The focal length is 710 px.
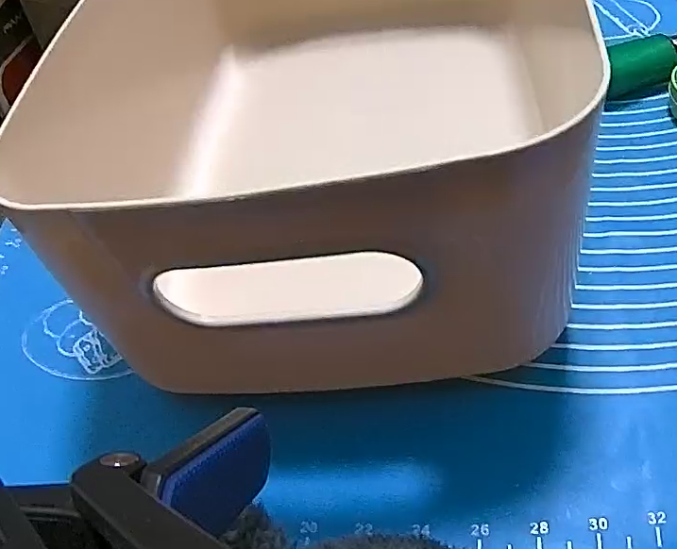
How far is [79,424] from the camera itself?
284 millimetres

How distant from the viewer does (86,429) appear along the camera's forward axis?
0.924 feet

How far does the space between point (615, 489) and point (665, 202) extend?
0.467 feet

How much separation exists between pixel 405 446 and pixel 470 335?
5.1cm

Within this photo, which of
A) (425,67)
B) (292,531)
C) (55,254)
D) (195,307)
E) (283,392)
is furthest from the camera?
(425,67)

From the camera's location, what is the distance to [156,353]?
24.5 centimetres

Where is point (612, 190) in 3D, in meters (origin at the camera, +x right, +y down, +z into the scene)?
(0.125, -0.039, 0.304)

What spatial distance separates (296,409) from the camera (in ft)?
0.871

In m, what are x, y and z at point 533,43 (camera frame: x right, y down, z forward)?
(0.099, -0.122, 0.346)

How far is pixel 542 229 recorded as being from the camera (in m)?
0.187

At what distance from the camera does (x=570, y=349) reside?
255 mm

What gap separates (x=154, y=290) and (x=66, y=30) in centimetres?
12.9

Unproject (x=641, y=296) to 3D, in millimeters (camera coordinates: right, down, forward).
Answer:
(120, 9, 262)

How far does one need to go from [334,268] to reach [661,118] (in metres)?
0.185

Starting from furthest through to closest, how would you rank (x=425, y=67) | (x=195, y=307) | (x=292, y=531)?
1. (x=425, y=67)
2. (x=195, y=307)
3. (x=292, y=531)

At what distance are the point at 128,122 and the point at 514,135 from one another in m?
0.188

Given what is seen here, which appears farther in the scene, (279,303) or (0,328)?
(0,328)

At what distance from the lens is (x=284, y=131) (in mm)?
381

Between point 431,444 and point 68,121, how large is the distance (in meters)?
0.186

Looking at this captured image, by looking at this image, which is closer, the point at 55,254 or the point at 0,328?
the point at 55,254

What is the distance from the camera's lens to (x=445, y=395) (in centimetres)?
25.5

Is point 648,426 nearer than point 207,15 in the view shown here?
Yes

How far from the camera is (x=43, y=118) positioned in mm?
245
